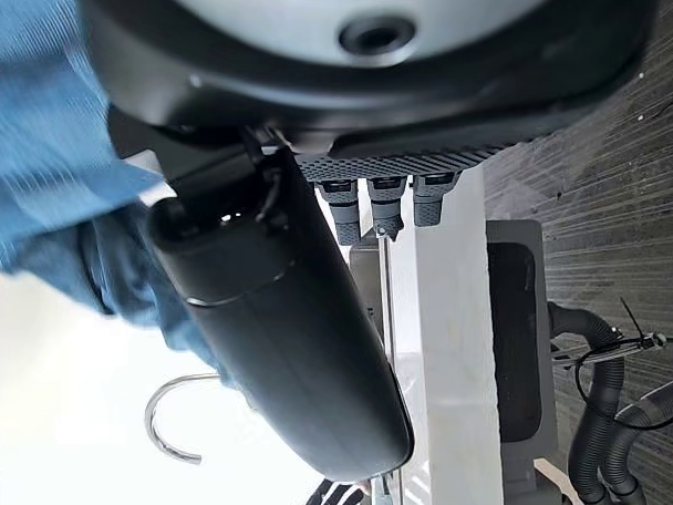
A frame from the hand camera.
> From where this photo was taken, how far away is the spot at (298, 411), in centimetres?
7.8 centimetres
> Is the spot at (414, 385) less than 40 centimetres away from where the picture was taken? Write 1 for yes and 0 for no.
1
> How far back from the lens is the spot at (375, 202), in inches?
6.7 inches
